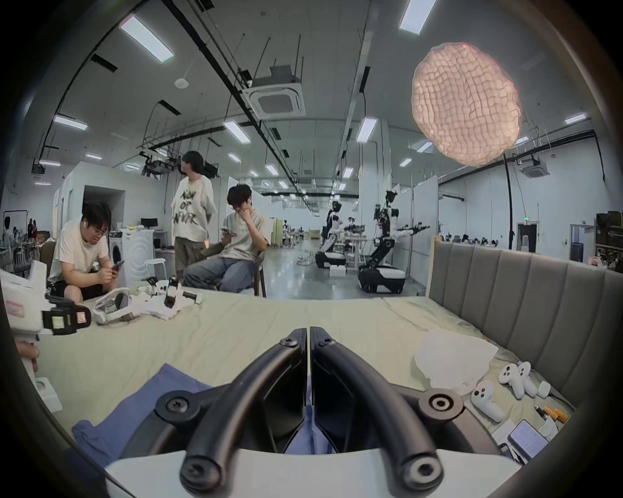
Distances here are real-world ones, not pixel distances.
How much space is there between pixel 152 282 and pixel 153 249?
2.042 m

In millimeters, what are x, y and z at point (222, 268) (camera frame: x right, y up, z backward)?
(-736, -158, -1412)

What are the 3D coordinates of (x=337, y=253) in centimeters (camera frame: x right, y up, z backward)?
(60.9, -8.0, -424.7)

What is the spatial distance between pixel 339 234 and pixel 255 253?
9.416 ft

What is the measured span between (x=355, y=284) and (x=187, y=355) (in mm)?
2795

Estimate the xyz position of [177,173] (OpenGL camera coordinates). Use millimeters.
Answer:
(-5631, 3180, -5954)

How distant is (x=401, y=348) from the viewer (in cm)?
52.5

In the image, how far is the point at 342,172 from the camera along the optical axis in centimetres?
714.3

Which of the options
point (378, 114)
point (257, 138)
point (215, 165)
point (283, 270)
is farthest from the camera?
point (215, 165)

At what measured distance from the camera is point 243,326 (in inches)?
26.03

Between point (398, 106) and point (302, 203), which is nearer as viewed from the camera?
point (398, 106)

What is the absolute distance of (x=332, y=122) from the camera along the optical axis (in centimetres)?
548.1

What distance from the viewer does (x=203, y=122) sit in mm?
4634

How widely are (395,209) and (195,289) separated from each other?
7.961 ft

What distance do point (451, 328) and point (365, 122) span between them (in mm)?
4326

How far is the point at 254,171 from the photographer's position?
24.537 feet

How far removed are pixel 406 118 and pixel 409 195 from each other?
3.794 meters

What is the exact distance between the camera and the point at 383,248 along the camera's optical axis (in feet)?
8.482

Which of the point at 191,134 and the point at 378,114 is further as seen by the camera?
the point at 378,114

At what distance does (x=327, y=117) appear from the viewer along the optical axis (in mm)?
5309

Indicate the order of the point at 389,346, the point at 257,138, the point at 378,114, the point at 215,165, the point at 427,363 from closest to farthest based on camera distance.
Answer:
the point at 427,363 < the point at 389,346 < the point at 378,114 < the point at 257,138 < the point at 215,165

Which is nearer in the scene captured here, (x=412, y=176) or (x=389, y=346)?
(x=389, y=346)

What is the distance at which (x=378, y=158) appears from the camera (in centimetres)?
555.3
